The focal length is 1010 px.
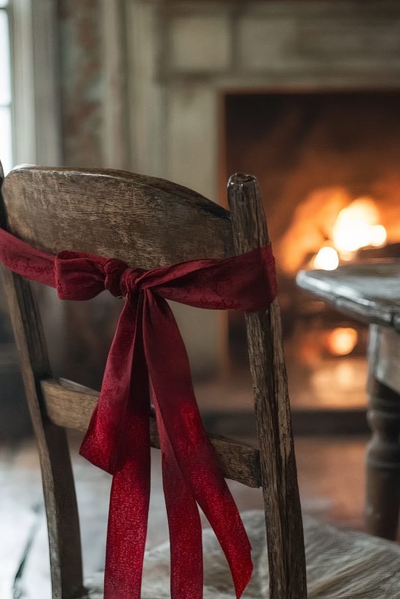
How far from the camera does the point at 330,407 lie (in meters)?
3.44

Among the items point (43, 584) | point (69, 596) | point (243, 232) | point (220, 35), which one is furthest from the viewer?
point (220, 35)

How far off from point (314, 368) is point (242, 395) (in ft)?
1.38

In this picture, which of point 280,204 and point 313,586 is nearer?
point 313,586

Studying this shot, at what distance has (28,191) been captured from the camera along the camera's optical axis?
1.02 meters

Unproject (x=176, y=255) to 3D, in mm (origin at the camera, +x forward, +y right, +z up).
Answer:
(877, -20, 38)

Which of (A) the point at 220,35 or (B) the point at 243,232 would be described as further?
(A) the point at 220,35

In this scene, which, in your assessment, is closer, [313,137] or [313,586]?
[313,586]

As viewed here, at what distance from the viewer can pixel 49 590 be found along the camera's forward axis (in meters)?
2.29

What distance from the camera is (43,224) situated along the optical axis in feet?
3.33

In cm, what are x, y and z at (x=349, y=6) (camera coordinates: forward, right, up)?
(362, 54, 106)

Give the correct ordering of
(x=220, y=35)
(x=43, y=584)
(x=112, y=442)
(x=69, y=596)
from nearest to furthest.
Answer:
(x=112, y=442) → (x=69, y=596) → (x=43, y=584) → (x=220, y=35)

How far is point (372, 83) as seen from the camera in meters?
3.72

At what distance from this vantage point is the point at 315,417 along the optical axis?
344cm

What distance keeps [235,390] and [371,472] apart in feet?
6.86

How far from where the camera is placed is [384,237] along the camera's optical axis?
4.05 metres

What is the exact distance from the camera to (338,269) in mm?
1616

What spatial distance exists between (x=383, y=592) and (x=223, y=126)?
286 cm

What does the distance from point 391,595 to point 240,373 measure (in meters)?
2.70

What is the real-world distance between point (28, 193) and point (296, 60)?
2.81m

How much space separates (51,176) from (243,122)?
3.20 metres

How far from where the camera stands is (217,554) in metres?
1.33

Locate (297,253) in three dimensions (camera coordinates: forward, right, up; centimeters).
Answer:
(409, 40, 19)
